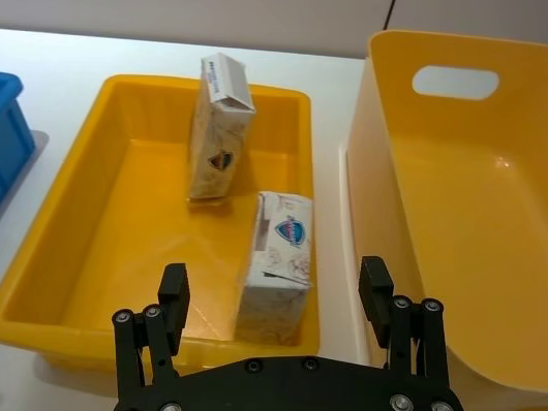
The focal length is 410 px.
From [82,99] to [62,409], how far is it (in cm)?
31.4

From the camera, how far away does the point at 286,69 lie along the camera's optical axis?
50.8 cm

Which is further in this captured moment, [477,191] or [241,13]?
[241,13]

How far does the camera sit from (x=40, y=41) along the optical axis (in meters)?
0.48

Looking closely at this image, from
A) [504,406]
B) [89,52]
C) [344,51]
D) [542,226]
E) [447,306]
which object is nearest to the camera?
[504,406]

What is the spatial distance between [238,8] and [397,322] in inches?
18.10

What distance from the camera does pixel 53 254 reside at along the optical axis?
0.26 metres

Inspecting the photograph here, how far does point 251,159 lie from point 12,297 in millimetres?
240

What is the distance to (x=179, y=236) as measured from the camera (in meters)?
0.33

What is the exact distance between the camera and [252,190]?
1.231 ft

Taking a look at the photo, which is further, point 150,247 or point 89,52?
point 89,52

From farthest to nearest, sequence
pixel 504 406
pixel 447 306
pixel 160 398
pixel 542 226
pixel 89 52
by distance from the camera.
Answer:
pixel 89 52
pixel 542 226
pixel 447 306
pixel 504 406
pixel 160 398

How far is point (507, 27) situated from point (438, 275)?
0.37 metres

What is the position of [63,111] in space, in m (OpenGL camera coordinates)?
(-0.220, 0.099, -0.416)

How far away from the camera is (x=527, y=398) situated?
180 millimetres

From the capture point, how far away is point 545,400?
0.593 feet

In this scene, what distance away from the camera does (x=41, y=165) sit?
0.37 m

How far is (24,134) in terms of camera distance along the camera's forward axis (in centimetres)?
35.6

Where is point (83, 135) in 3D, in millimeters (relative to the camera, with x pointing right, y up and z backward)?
(-144, 53, -300)

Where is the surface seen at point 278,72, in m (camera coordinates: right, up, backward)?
(0.005, 0.164, -0.503)

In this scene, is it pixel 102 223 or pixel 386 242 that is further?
pixel 102 223

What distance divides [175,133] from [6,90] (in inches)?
5.59

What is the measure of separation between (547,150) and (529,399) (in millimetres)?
292
